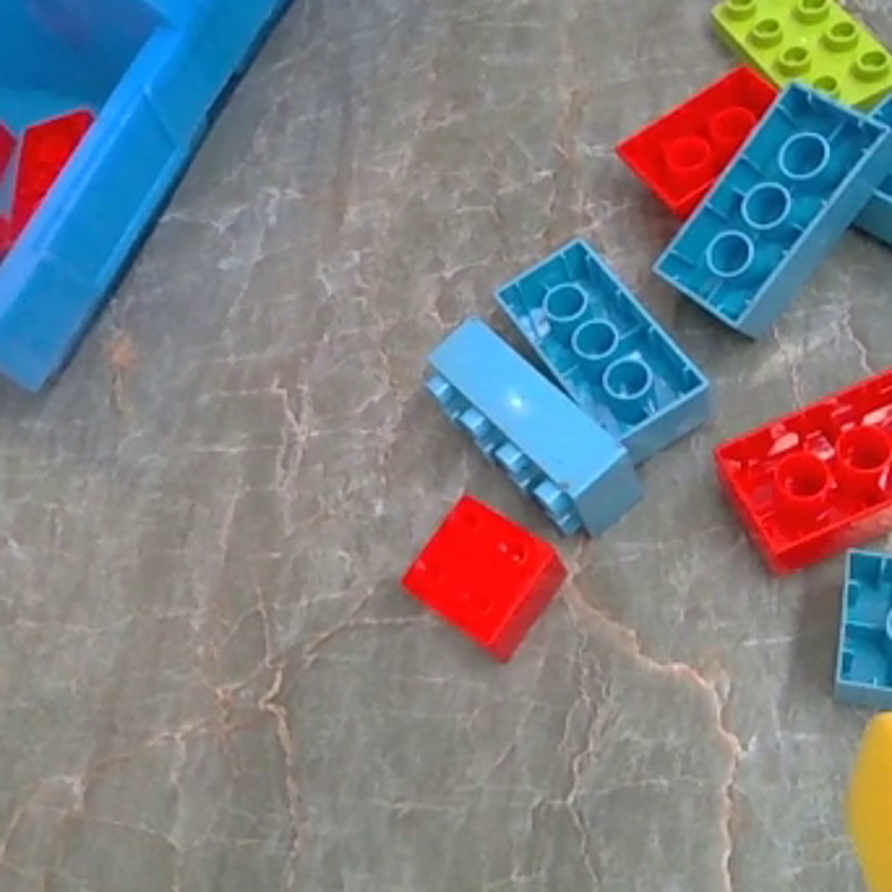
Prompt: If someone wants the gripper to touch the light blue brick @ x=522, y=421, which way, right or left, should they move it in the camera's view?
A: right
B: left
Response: A

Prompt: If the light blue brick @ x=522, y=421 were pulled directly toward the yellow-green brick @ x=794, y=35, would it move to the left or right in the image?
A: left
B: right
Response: B

